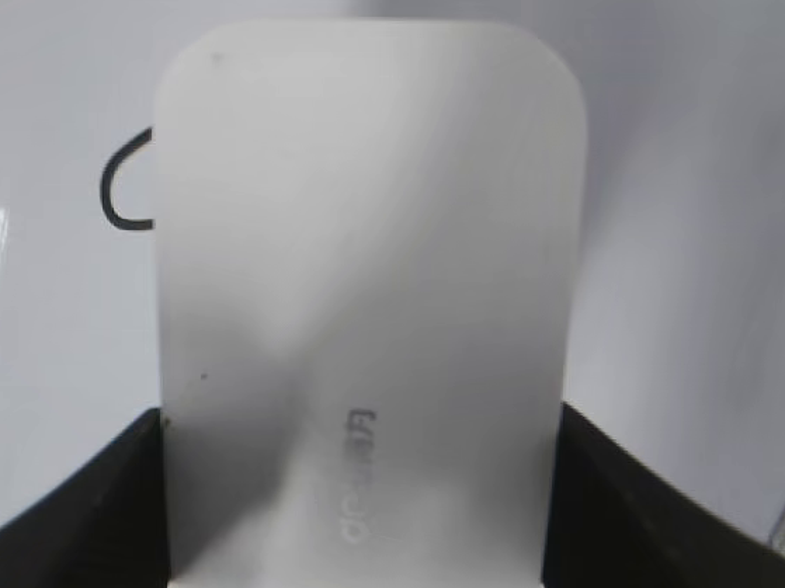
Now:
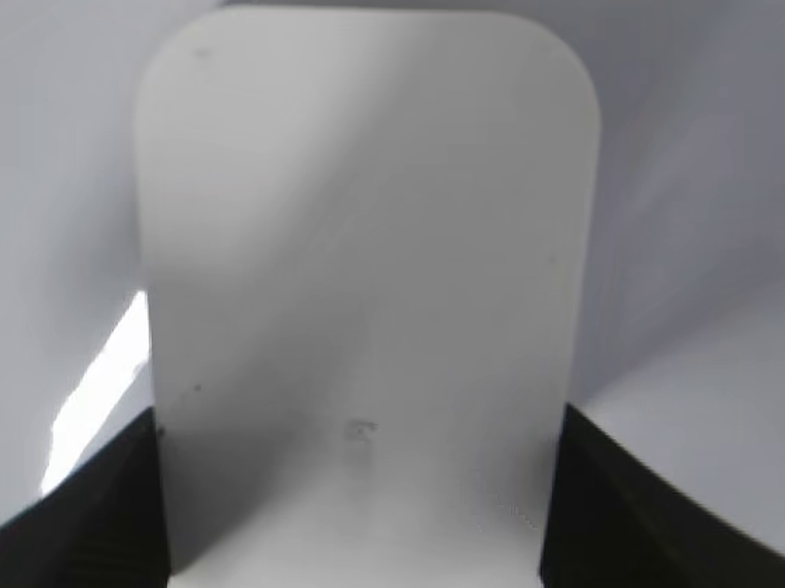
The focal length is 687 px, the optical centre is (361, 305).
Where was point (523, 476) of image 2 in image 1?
moved
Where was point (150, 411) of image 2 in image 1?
on the gripper
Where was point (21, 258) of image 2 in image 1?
out of view
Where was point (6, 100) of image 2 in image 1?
out of view
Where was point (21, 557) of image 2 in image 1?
on the gripper
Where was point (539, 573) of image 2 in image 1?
on the gripper
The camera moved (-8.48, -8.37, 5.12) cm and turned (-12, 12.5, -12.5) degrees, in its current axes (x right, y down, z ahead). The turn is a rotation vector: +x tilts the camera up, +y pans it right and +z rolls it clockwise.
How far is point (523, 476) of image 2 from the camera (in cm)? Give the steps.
Match in image 1: it moved, so can't triangulate
Depth: about 10.8 cm
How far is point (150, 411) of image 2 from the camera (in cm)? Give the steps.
Match in image 1: it moves with the camera, so can't triangulate
Depth: about 11.2 cm
